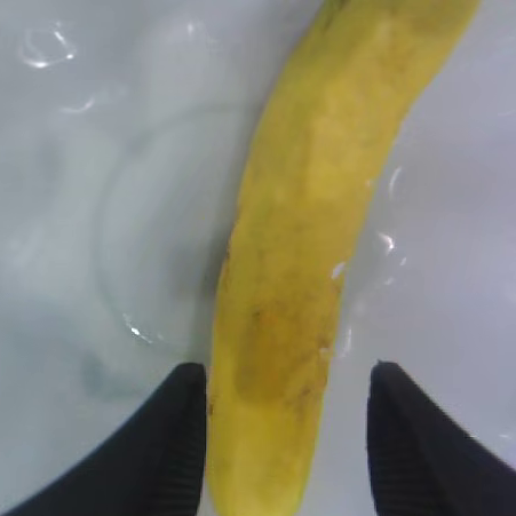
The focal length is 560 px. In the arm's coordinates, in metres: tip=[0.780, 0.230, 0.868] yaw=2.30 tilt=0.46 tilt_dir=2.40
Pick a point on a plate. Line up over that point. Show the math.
Plate: pixel (84, 128)
Going straight down, the gripper lands at: (180, 280)
Error right in the image ≈ -0.026 m
Error up in the image ≈ 0.050 m
Image right, in the arm's axes = (cos(yaw), sin(yaw)) = (cos(2.30), sin(2.30)) = (-0.666, 0.746)
Image up, in the arm's axes = (-sin(yaw), cos(yaw)) = (-0.746, -0.666)
Move = error right × image right + error up × image up = -0.026 × (-0.666, 0.746) + 0.050 × (-0.746, -0.666) = (-0.020, -0.053) m
Target = tip + move = (0.780, 0.230) + (-0.020, -0.053) = (0.760, 0.177) m
Distance to move = √((-0.020)² + (-0.053)²) = 0.057 m
Lined up to begin with (within 0.02 m)? 0.057 ≥ 0.02, so no
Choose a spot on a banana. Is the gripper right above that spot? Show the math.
Banana: pixel (367, 56)
Going straight down, the gripper lands at: (180, 280)
Error right in the image ≈ 0.037 m
Error up in the image ≈ 0.070 m
Image right, in the arm's axes = (cos(yaw), sin(yaw)) = (cos(2.30), sin(2.30)) = (-0.666, 0.746)
Image up, in the arm's axes = (-sin(yaw), cos(yaw)) = (-0.746, -0.666)
Move = error right × image right + error up × image up = 0.037 × (-0.666, 0.746) + 0.070 × (-0.746, -0.666) = (-0.077, -0.019) m
Target = tip + move = (0.780, 0.230) + (-0.077, -0.019) = (0.703, 0.211) m
Distance to move = √((-0.077)² + (-0.019)²) = 0.079 m
Lined up (within 0.02 m)? 0.079 ≥ 0.02, so no
